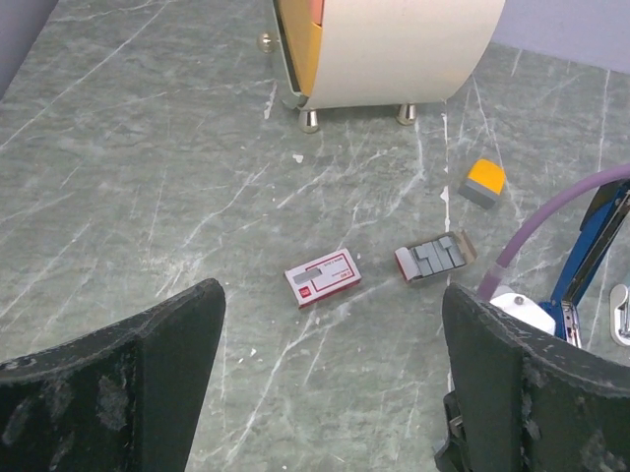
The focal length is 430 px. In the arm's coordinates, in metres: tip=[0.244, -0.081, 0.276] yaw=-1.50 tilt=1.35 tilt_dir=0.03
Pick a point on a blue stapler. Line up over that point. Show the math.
Blue stapler: at (591, 251)
Where the gripper would land: (283, 385)
Error right in the picture ≈ 0.285 m
Error up in the picture ≈ 0.124 m
Picture right, in the arm's axes = (cos(yaw), sin(yaw)) = (cos(-1.50), sin(-1.50)) = (0.071, -0.997)
Picture up, in the arm's axes = (-sin(yaw), cos(yaw)) = (0.997, 0.071)
Move = error right × picture right + error up × picture up = 0.285 × (0.071, -0.997) + 0.124 × (0.997, 0.071) = (0.144, -0.275) m
Goal = tip + move = (0.244, -0.081) + (0.144, -0.275) = (0.388, -0.356) m
Length of the move = √(0.144² + (-0.275)²) = 0.310 m
Lined up to begin with (within 0.02 m)? 0.310 ≥ 0.02, so no
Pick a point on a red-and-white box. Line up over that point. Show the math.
Red-and-white box: at (323, 277)
Where the gripper would land: (283, 385)
Error right in the picture ≈ 0.030 m
Error up in the picture ≈ 0.100 m
Picture right, in the arm's axes = (cos(yaw), sin(yaw)) = (cos(-1.50), sin(-1.50)) = (0.071, -0.997)
Picture up, in the arm's axes = (-sin(yaw), cos(yaw)) = (0.997, 0.071)
Move = error right × picture right + error up × picture up = 0.030 × (0.071, -0.997) + 0.100 × (0.997, 0.071) = (0.102, -0.023) m
Goal = tip + move = (0.244, -0.081) + (0.102, -0.023) = (0.346, -0.104) m
Length of the move = √(0.102² + (-0.023)²) = 0.105 m
Lined up to begin with (within 0.02 m)? 0.105 ≥ 0.02, so no
